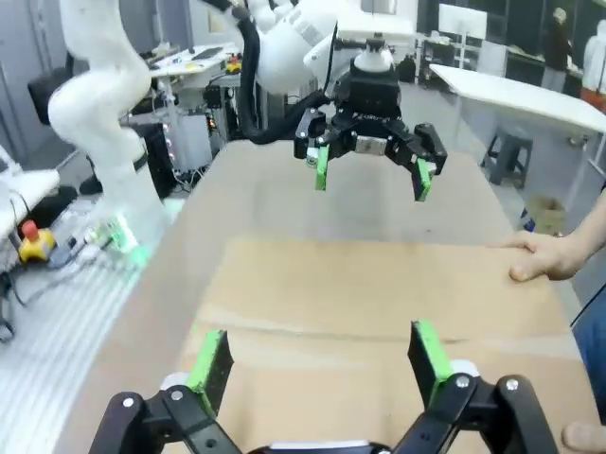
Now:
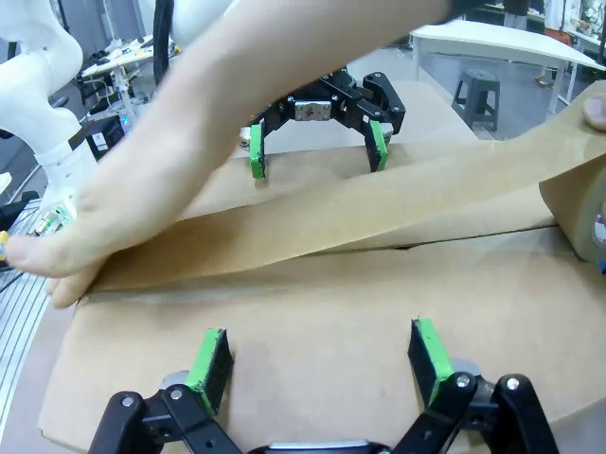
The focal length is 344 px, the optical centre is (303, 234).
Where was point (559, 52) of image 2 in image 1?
[591, 122]
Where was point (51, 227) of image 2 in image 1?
[101, 239]
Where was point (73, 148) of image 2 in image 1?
[136, 170]
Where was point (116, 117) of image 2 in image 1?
[160, 125]
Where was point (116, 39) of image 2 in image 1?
[165, 42]
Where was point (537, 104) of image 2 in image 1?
[566, 164]
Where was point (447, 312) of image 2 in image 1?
hidden
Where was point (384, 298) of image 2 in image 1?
hidden
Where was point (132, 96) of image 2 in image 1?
[176, 105]
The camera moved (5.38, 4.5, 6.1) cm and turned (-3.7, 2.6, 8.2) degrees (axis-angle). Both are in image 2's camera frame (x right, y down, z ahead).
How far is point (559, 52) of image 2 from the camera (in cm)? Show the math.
Match in image 1: (591, 122)
Lens distortion: too large to triangulate
Depth ≈ 112.3 cm
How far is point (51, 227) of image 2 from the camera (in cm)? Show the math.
Match in image 1: (101, 239)
Lens distortion: too large to triangulate
Depth ≈ 57.9 cm
